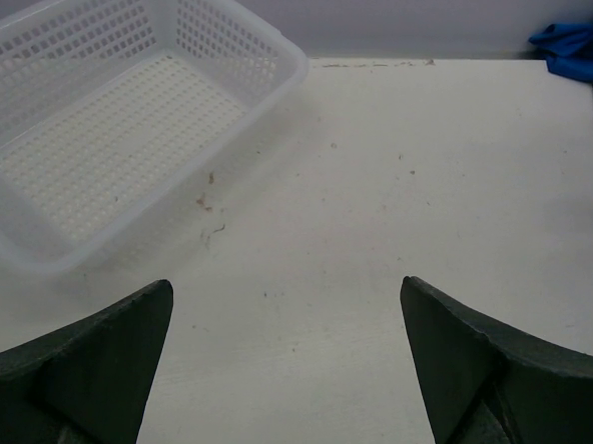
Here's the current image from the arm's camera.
how far away is pixel [52, 317] from the camera in this shot
Measure in cm. Leave out the unit.
38
Say the depth of pixel [389, 263]. Measure in cm. Leave out the unit.
44
I'm wondering how far pixel [418, 10] is from pixel [338, 361]. Measure in cm. Leave out the unit.
51
From the camera's point of view, is pixel [338, 361] or pixel [418, 10] farther away?
pixel [418, 10]
